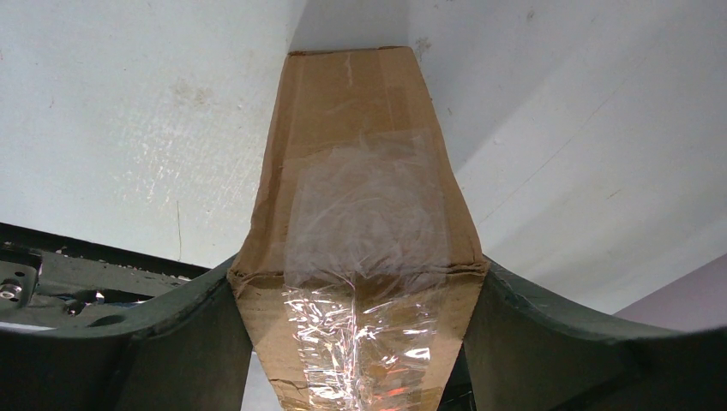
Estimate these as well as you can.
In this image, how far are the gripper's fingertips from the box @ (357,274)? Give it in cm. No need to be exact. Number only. 4
